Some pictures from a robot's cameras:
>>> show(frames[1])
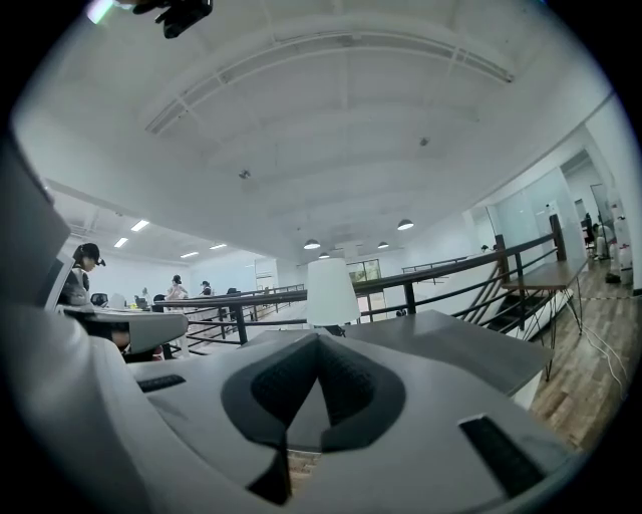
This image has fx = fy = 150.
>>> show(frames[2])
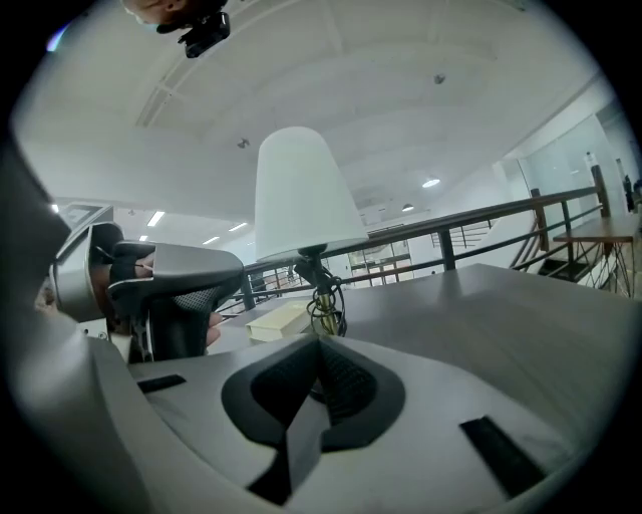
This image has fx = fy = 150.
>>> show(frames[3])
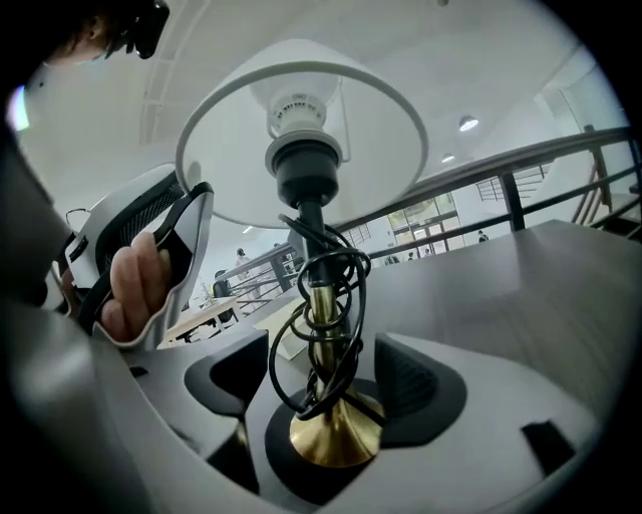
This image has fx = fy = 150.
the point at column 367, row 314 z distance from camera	0.32 m
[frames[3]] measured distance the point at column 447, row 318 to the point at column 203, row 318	1.44 m
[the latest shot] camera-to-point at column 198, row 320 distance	0.94 m
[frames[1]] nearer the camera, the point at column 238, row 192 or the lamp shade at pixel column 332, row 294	the lamp shade at pixel column 332, row 294
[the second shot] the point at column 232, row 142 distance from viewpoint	2.17 m
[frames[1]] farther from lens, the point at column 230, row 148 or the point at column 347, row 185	the point at column 347, row 185
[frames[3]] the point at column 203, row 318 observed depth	0.97 m
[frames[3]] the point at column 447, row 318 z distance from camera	0.20 m
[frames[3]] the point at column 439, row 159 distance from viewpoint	3.32 m
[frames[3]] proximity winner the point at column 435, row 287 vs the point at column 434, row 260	the point at column 435, row 287
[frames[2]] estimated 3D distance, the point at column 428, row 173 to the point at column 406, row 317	5.17 m
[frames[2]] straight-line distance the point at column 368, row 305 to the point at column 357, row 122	3.43 m
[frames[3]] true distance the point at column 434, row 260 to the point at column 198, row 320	1.51 m
